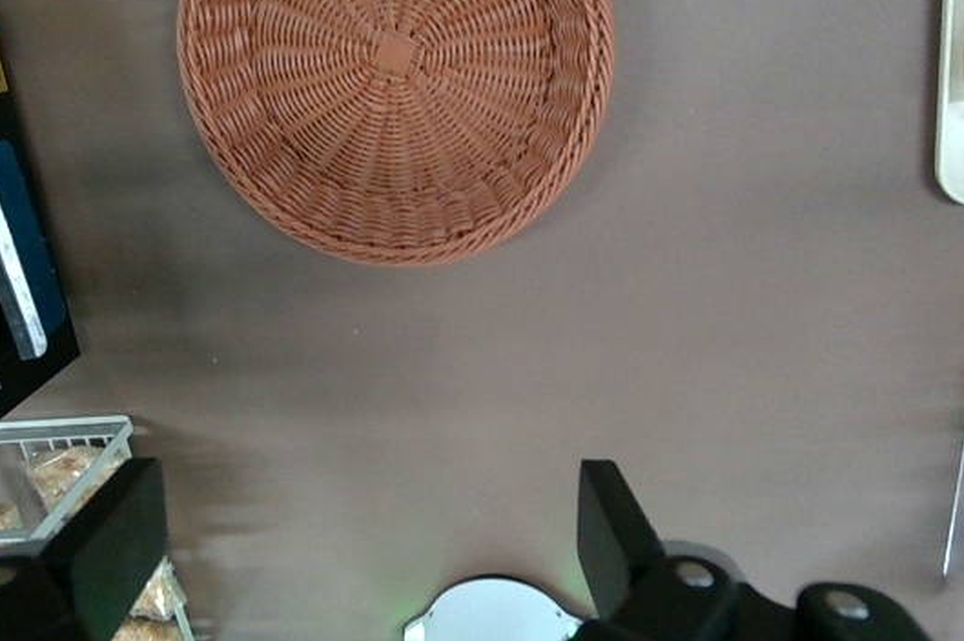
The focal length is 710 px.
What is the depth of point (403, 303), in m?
0.591
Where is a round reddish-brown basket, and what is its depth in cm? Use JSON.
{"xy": [398, 30], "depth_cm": 49.7}
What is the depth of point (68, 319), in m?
0.590
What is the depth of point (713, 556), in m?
0.647
